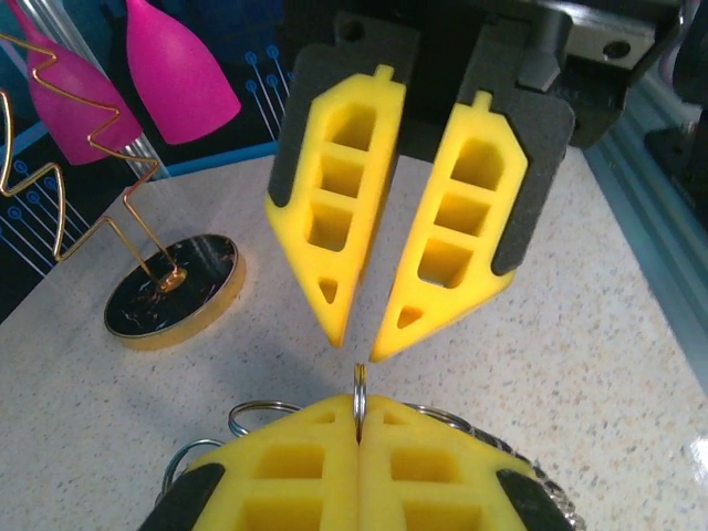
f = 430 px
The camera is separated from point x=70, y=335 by 0.473 meters.
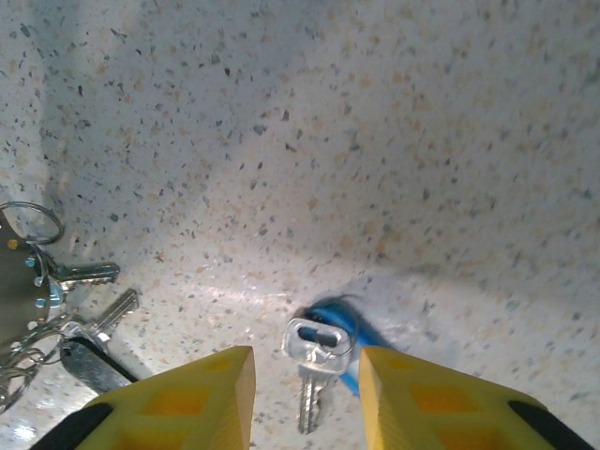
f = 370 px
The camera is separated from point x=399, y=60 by 0.105 meters.
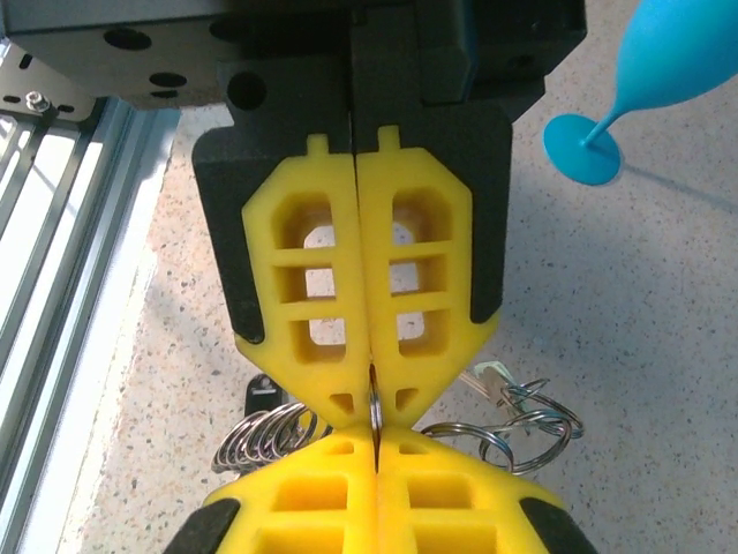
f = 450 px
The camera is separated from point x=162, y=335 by 0.281 meters.
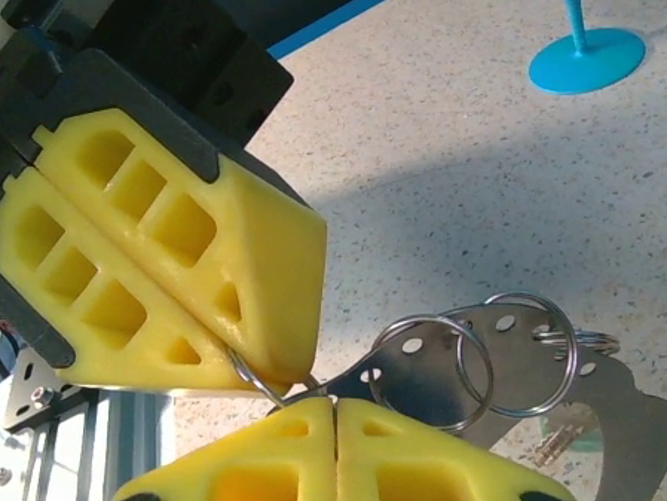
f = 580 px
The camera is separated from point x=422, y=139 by 0.415 meters.
